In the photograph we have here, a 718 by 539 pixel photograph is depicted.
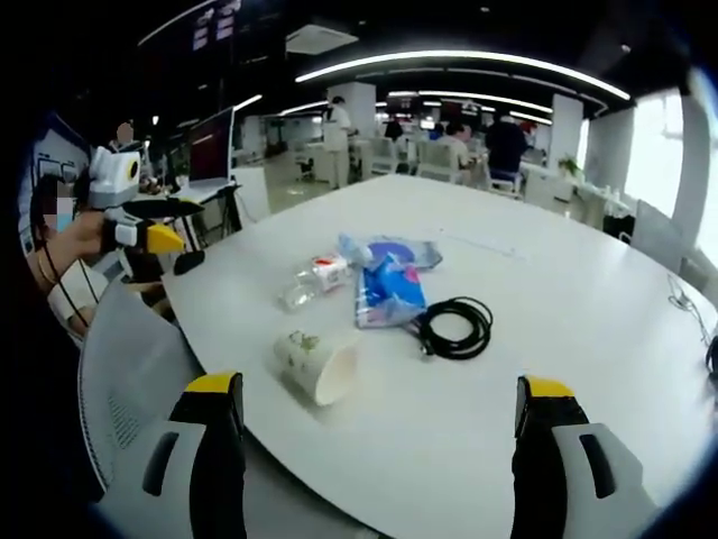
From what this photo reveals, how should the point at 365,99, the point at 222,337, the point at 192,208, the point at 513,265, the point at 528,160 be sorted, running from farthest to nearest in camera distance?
the point at 365,99
the point at 528,160
the point at 513,265
the point at 222,337
the point at 192,208

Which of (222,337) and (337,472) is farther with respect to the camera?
(222,337)

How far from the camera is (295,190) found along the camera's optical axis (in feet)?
12.333

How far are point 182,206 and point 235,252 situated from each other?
289mm

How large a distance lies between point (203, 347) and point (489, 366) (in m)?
0.417

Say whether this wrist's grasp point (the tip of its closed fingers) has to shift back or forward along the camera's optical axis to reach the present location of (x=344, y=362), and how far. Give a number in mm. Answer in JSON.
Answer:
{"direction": "forward", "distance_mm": 115}

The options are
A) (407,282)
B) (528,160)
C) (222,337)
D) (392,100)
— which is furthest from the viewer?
(528,160)

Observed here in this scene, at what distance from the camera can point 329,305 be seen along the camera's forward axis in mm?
372

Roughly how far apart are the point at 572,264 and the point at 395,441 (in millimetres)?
611

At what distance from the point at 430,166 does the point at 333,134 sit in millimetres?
1669

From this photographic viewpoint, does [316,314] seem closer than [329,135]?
Yes

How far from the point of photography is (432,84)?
4285mm

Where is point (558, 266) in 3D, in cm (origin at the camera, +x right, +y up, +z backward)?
(45.8, 1.5, -46.0)

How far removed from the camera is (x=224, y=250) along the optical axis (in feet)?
1.761

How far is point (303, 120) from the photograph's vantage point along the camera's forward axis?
14.953 feet

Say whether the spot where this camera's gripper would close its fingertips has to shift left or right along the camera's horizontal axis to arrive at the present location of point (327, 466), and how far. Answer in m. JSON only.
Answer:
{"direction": "left", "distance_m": 0.058}

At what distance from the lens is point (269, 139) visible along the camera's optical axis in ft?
14.722

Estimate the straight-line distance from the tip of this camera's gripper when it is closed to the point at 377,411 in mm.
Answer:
140

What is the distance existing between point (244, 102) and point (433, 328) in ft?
20.174

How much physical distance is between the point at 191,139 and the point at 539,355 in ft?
3.854

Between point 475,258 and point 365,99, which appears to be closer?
point 475,258

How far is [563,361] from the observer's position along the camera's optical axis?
252 millimetres

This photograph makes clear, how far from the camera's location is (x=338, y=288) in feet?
1.342

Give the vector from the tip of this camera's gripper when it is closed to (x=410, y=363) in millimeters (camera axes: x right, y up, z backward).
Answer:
(34, -59, -155)

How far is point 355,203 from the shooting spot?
0.785 meters

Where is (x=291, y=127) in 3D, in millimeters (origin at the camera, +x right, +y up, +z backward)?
(-1932, 3389, -4538)

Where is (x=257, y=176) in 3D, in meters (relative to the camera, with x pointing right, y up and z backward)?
(-1.063, 0.875, -1.852)
